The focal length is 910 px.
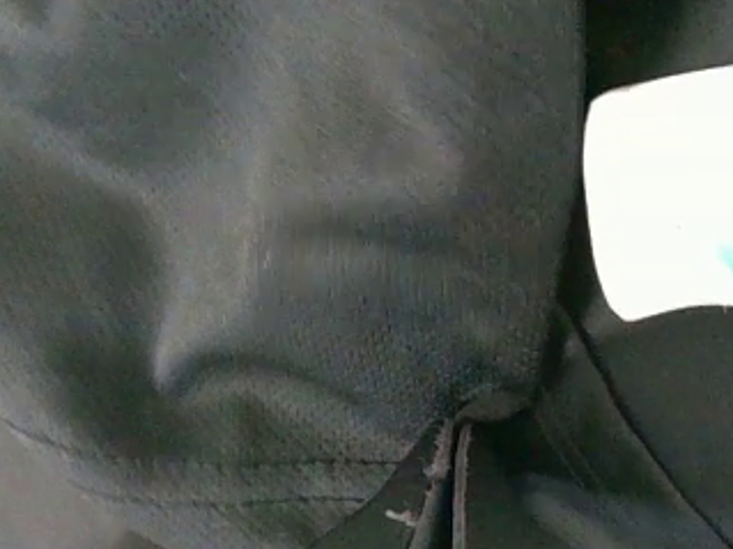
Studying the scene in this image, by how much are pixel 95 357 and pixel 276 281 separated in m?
0.050

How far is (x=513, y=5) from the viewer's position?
107 millimetres

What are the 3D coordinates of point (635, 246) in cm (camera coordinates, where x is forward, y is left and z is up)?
(11.5, -3.5, 0.4)

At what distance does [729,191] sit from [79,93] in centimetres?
11.3

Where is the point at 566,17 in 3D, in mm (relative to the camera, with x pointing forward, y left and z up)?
(106, -24, 30)

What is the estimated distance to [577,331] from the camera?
0.128 meters

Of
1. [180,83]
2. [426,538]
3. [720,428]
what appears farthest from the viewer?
[180,83]

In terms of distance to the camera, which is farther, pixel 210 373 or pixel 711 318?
pixel 210 373

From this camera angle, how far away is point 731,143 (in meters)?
0.101

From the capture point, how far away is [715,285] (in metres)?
0.110

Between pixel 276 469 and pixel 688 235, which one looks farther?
pixel 276 469

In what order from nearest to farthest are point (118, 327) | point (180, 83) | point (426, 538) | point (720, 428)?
point (426, 538) → point (720, 428) → point (180, 83) → point (118, 327)

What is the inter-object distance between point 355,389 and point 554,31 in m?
0.063

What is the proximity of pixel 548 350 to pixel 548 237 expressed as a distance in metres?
0.020

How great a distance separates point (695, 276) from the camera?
111mm

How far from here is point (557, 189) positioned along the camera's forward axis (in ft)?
0.380

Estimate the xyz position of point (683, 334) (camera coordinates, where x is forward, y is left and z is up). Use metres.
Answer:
(0.116, -0.042, -0.008)

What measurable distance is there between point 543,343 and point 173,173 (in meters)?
0.071

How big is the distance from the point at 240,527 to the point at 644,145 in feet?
0.331

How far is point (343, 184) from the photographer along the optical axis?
132mm

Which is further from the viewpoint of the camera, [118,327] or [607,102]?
[118,327]

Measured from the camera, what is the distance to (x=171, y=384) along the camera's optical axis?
168mm

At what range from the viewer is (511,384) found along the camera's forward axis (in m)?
0.131
